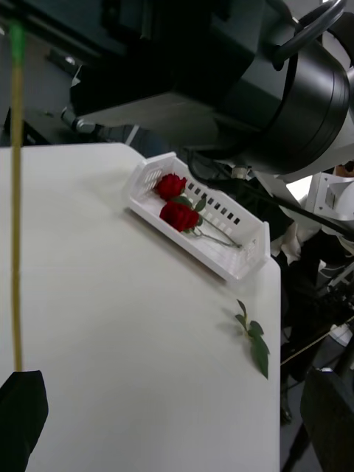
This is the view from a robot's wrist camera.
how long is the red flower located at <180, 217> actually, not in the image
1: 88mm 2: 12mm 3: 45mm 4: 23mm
1

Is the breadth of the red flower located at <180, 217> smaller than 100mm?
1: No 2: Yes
2

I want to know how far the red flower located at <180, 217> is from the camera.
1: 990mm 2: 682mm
2

